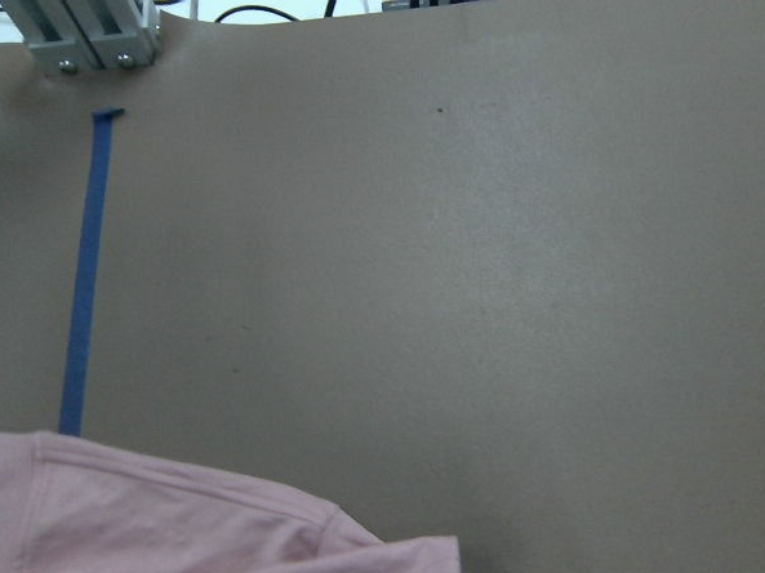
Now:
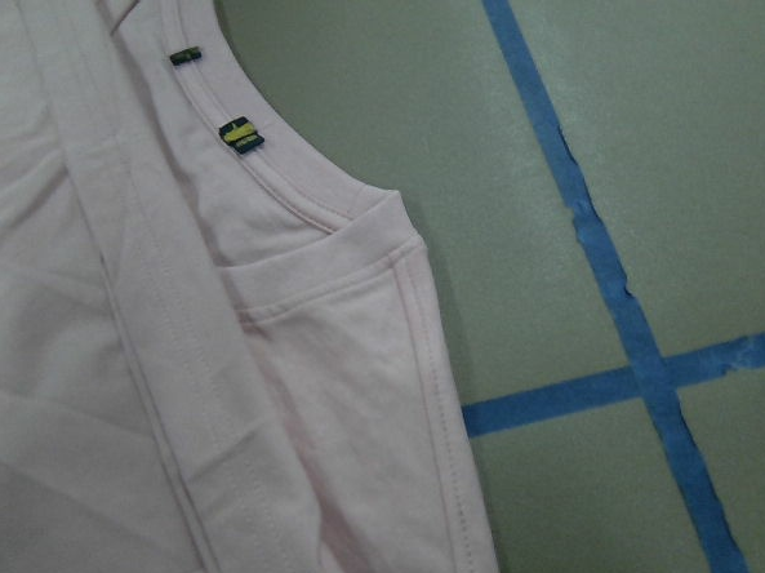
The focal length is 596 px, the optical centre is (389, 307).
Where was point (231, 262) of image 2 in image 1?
out of view
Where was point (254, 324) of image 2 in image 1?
out of view
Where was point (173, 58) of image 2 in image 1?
out of view
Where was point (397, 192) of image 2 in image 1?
out of view
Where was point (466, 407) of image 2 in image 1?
out of view
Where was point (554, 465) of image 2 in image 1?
out of view
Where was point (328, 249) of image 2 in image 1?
out of view
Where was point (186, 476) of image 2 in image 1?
out of view
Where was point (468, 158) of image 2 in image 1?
out of view
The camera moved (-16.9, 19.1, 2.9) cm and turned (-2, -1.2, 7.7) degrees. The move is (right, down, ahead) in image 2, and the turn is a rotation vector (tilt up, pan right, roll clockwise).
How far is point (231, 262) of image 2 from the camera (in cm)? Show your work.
Match in image 1: out of view, so can't triangulate
Depth by eye ≈ 20.8 cm
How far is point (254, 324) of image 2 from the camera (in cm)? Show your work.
Match in image 1: out of view, so can't triangulate
Depth by eye ≈ 19.8 cm
